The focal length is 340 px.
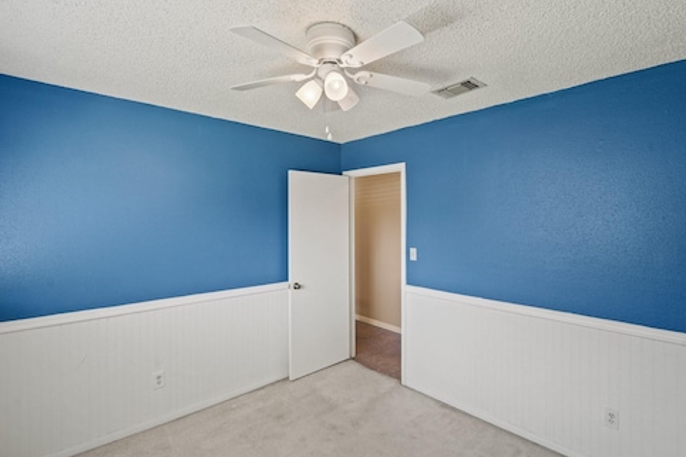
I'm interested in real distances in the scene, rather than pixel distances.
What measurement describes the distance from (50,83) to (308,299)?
2569 mm

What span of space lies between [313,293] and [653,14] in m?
3.07

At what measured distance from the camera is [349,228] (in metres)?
3.73

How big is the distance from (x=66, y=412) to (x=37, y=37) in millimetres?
2197

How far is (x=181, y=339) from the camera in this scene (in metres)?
2.70

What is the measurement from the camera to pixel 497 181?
2.55m

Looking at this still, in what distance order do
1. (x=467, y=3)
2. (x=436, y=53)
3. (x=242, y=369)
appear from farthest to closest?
(x=242, y=369), (x=436, y=53), (x=467, y=3)

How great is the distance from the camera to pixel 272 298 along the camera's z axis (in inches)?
127

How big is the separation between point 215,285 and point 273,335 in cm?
75

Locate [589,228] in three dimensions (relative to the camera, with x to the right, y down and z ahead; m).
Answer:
(1.58, -0.01, 2.12)

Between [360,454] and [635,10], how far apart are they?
275cm

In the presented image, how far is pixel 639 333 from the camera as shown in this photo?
1.93m

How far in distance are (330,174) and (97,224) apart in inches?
83.0

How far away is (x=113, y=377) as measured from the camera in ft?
7.86

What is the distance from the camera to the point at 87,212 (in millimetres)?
2290

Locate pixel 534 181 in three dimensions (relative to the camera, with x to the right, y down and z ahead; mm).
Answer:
(1367, -341, 2356)

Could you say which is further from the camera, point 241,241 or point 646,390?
point 241,241

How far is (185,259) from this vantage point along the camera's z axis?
274cm

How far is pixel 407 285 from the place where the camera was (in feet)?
10.3

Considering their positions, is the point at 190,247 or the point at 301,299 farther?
the point at 301,299

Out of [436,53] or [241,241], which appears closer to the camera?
[436,53]

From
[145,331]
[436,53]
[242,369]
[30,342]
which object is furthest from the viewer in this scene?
[242,369]

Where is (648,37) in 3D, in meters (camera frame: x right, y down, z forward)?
(1.49, -0.93, 1.56)
